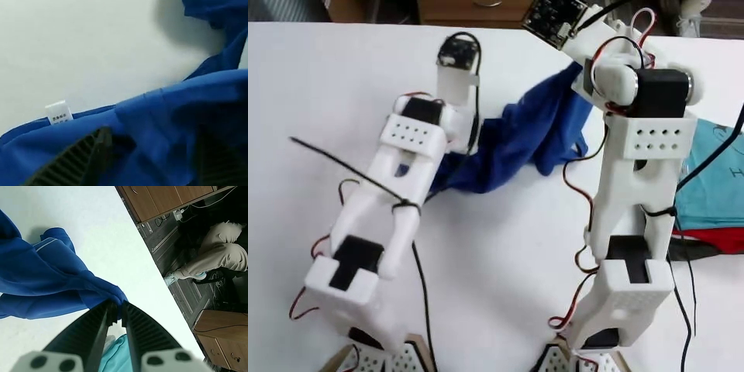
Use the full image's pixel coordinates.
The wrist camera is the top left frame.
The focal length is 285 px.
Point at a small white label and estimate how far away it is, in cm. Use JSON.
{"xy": [59, 111], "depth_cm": 20.5}
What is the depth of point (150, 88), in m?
0.209
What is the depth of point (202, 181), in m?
0.093
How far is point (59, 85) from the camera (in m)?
0.208
